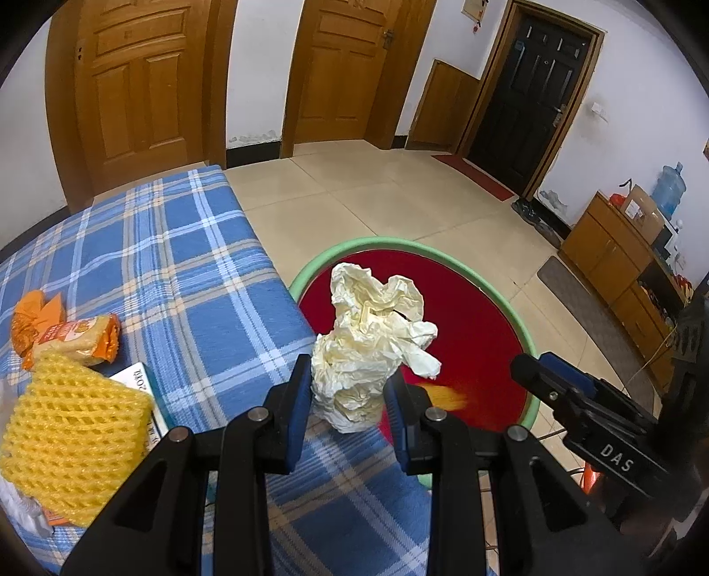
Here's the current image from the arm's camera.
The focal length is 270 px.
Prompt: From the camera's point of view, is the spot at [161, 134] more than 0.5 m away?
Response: yes

